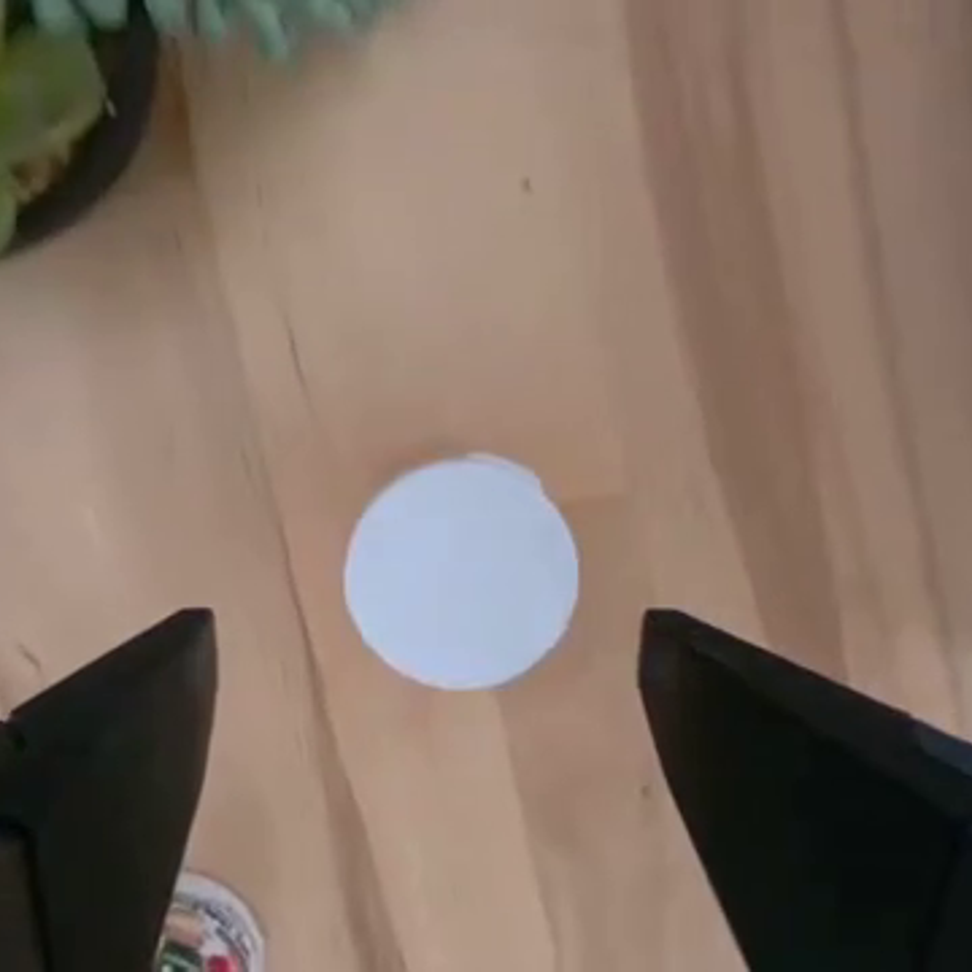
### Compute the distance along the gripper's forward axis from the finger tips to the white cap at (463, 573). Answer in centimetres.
5.6

